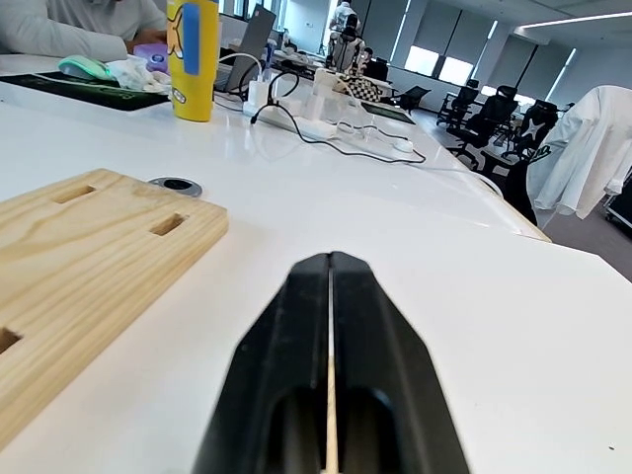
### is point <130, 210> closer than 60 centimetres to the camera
yes

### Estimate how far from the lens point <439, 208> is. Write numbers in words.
fifty-one centimetres

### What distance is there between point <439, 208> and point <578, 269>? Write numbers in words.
twenty-one centimetres

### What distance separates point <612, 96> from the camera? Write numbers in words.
one hundred thirty-five centimetres

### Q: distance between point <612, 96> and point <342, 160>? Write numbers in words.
one hundred fifty-nine centimetres

